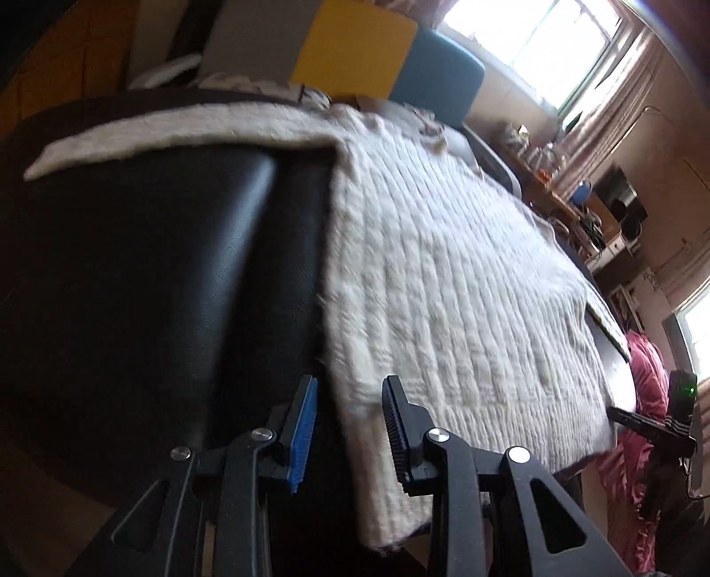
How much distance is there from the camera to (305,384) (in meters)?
0.11

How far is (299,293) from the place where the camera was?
0.15m

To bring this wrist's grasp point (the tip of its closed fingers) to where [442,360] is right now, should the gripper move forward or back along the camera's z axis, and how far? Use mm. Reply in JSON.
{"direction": "forward", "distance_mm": 29}

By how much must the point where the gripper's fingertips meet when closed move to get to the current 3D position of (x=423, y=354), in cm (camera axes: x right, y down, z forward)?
(4.4, -0.9, 2.6)

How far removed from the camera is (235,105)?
10.39 inches

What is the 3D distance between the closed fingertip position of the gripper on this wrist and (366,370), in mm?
11

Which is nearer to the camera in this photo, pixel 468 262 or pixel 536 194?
pixel 468 262

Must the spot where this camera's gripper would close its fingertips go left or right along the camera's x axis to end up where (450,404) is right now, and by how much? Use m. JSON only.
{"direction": "right", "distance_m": 0.059}

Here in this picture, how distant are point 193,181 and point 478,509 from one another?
0.25 meters

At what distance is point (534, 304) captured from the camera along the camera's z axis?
26.1 cm

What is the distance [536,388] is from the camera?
0.18 meters

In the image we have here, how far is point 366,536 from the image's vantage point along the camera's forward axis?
94 millimetres

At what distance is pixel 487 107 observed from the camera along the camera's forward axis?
1.06 metres

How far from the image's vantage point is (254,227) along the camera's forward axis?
17.5cm

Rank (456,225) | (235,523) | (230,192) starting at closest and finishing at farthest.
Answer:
(235,523) < (230,192) < (456,225)

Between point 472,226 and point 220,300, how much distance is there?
289mm

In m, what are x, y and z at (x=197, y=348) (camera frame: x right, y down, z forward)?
(-0.074, 0.019, 0.119)

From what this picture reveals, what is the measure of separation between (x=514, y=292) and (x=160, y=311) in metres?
0.31

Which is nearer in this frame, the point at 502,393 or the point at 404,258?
the point at 502,393

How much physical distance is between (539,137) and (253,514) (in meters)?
2.03

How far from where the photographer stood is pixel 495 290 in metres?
0.24

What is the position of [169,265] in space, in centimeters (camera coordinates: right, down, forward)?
(-10.6, -2.7, 13.5)

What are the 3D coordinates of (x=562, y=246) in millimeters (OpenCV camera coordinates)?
(576, -172, 560)

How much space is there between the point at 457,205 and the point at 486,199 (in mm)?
126

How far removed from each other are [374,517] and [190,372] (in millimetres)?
109

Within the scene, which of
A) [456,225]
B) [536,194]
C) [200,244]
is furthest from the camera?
[536,194]

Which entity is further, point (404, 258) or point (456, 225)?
point (456, 225)
